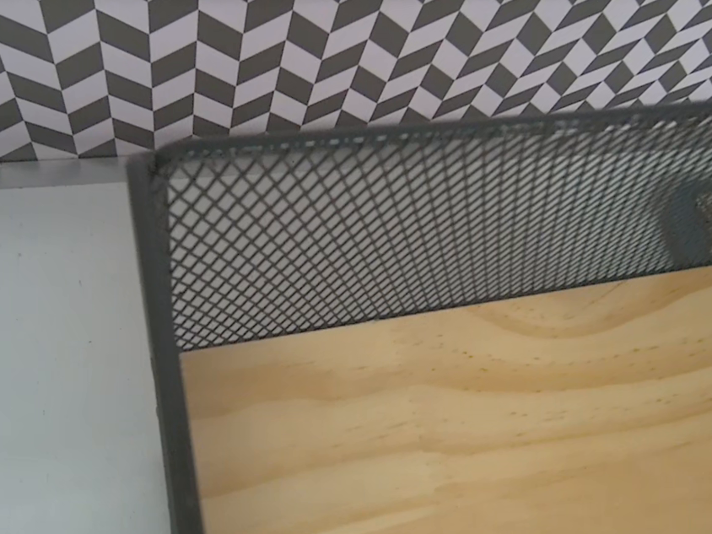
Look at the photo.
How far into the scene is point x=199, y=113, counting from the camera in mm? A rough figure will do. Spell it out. Three hundred thirty-six millimetres.
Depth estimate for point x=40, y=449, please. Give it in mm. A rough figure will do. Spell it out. Two hundred seventy-two millimetres.
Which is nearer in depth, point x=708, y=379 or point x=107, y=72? Point x=708, y=379.
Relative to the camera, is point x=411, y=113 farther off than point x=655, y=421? Yes.
